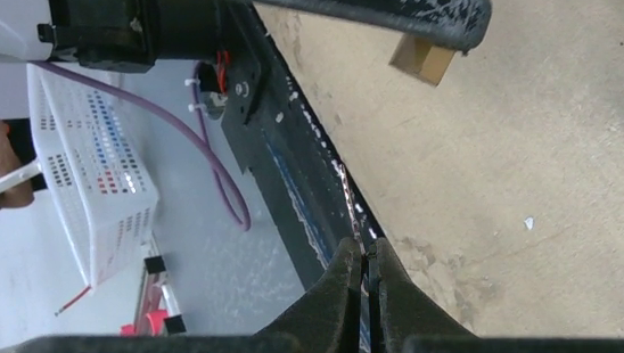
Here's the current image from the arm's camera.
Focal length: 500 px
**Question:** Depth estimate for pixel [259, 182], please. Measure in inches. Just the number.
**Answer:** 18.1

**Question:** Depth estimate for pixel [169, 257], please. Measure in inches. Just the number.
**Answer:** 31.0

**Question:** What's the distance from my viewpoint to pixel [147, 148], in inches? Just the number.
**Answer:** 31.4

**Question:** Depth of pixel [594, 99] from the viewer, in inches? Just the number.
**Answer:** 7.3

